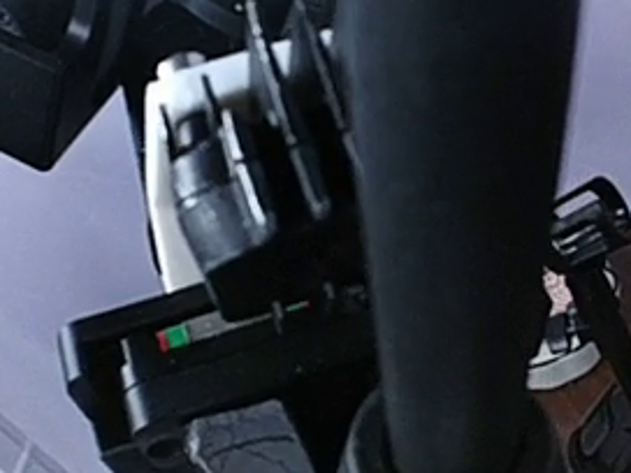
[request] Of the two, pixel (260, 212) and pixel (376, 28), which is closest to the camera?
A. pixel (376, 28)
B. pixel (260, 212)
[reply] A. pixel (376, 28)
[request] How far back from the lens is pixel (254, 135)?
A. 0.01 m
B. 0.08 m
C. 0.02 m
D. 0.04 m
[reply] B. 0.08 m
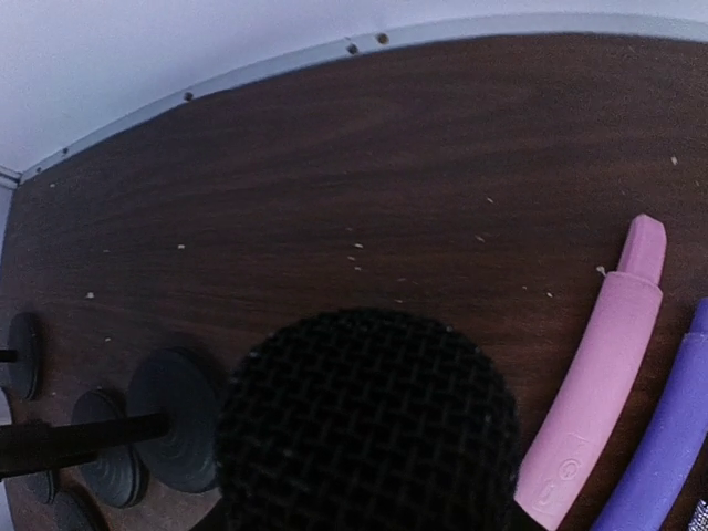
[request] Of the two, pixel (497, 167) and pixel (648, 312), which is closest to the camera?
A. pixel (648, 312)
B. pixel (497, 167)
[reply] A. pixel (648, 312)
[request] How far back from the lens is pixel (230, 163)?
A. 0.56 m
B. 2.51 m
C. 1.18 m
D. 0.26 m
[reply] D. 0.26 m
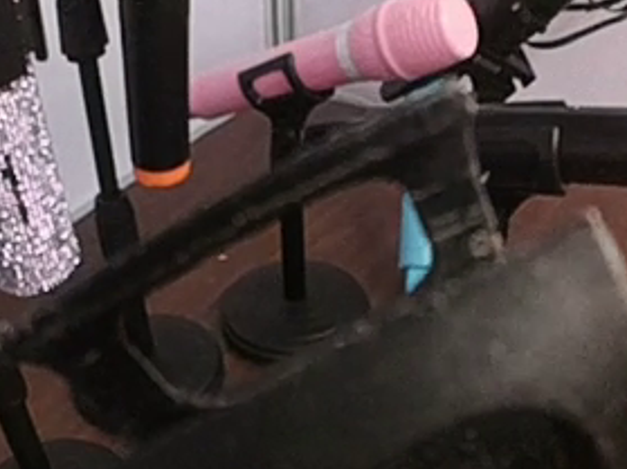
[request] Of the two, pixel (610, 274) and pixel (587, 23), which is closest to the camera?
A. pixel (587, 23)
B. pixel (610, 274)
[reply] B. pixel (610, 274)
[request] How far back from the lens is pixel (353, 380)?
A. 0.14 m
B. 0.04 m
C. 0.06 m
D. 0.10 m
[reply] C. 0.06 m
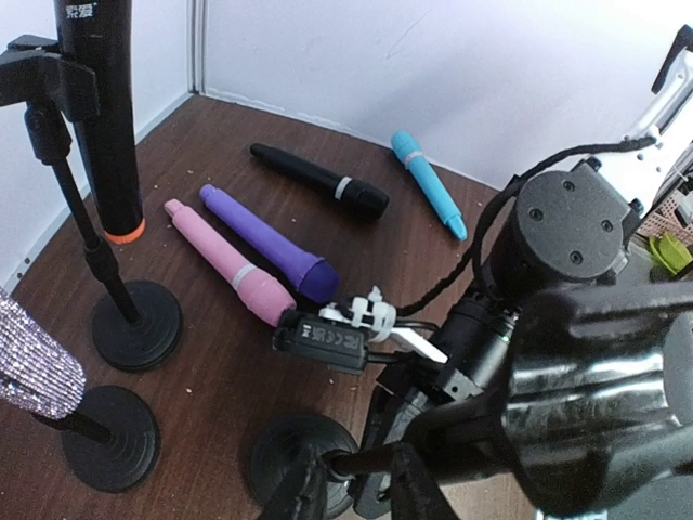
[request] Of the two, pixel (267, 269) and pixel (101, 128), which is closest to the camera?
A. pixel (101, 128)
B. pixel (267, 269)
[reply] A. pixel (101, 128)
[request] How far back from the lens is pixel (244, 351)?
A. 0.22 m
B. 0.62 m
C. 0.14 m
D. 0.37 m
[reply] D. 0.37 m
